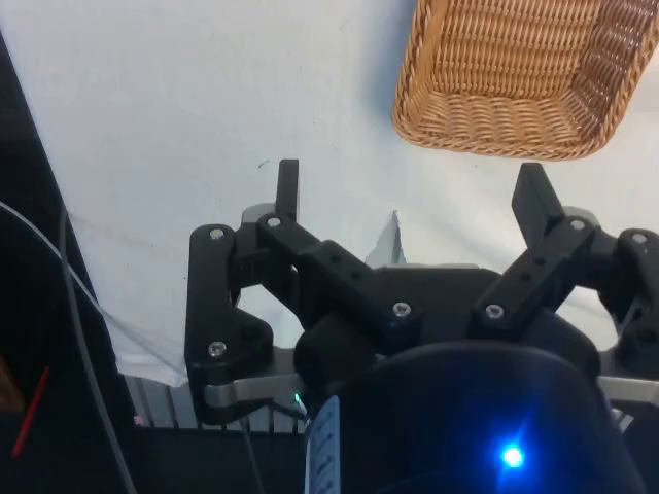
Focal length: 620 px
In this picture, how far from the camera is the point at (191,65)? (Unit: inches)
Close to 23.0 inches.

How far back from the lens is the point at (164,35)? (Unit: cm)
It's roughly 56.3 centimetres from the lens.

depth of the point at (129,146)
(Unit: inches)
The depth is 25.7 inches.

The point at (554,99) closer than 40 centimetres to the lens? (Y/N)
N

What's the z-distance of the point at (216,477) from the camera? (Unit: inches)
Around 42.9 inches.

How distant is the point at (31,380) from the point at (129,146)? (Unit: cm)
74.5 centimetres or so.

